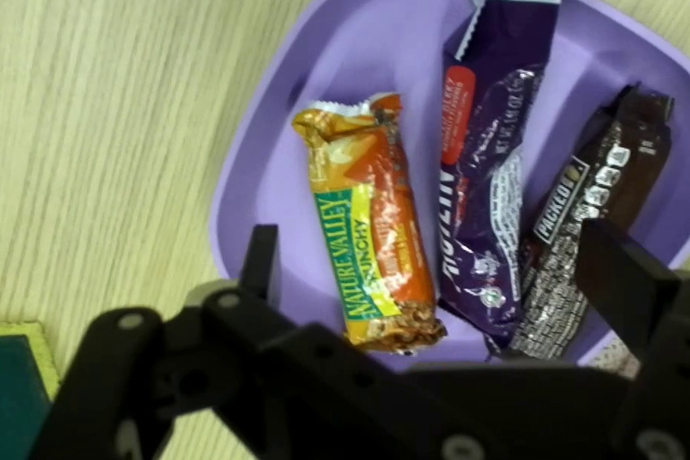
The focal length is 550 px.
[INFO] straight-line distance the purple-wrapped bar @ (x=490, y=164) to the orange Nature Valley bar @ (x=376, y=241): 5.6 centimeters
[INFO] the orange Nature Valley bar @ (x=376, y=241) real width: 3.9 centimeters
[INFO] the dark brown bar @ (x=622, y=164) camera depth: 20.9 centimeters
